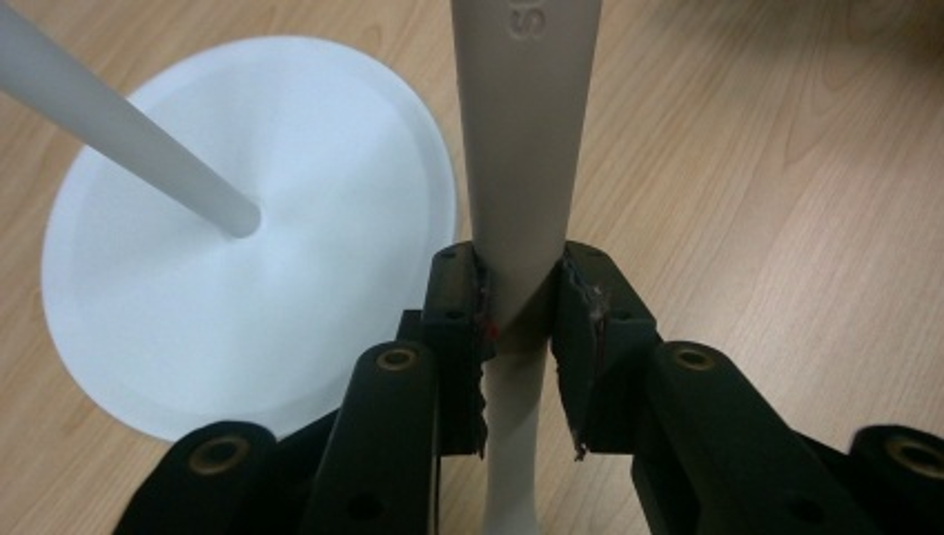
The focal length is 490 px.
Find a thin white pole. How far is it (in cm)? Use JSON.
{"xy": [47, 81], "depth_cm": 13.4}
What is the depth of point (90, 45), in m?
0.289
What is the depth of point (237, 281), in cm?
23.0
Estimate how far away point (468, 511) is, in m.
0.203
